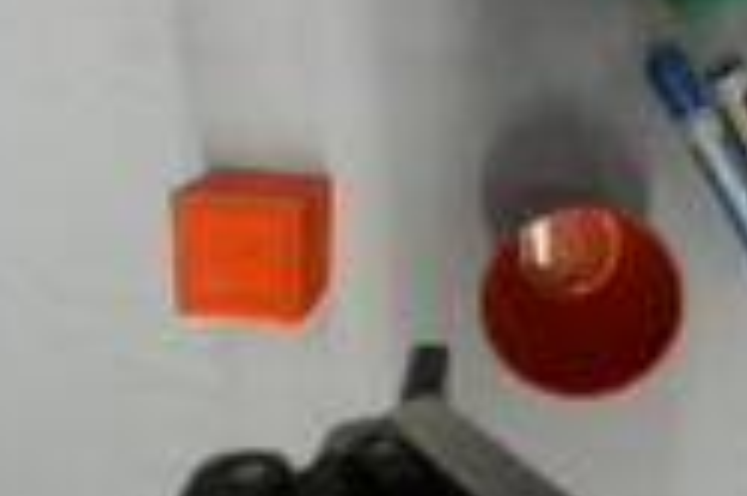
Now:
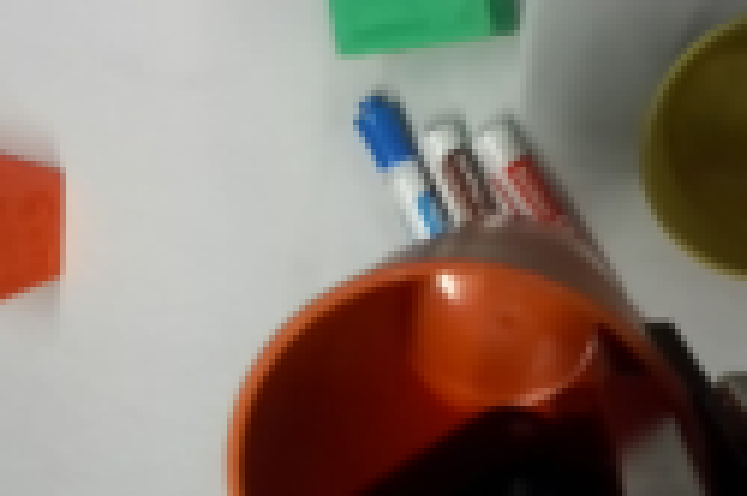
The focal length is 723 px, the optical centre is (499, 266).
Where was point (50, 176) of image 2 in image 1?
[322, 185]
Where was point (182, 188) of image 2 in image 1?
[459, 173]
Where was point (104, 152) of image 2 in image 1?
[376, 151]
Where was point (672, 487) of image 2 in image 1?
on the gripper
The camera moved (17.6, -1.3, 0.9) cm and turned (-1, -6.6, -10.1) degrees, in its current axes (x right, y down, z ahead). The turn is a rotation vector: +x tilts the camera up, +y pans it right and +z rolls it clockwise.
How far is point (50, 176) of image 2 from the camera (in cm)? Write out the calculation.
In image 1: (322, 185)
Lens distortion: small
Corrected for the turn = (322, 185) rotated by (1, 6.6, 10.1) degrees = (425, 152)
Shift in x = 425 - 50 = 375 px
Pixels from centre = 425 - 499 = -74 px
Depth = (focal length * move right - pixels from centre * move ahead) / shift = (723 * 17.6 - (-74) * 0.9) / 375 = (12724.8 - (-66.6)) / 375 = 12791.4 / 375 = 34.1 cm
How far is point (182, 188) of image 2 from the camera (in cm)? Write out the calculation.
In image 1: (459, 173)
Lens distortion: small
Corrected for the turn = (459, 173) rotated by (1, 6.6, 10.1) degrees = (560, 162)
Shift in x = 560 - 182 = 378 px
Pixels from centre = 560 - 499 = 61 px
Depth = (focal length * move right - pixels from centre * move ahead) / shift = (723 * 17.6 - 61 * 0.9) / 378 = (12724.8 - 54.9) / 378 = 12669.9 / 378 = 33.5 cm
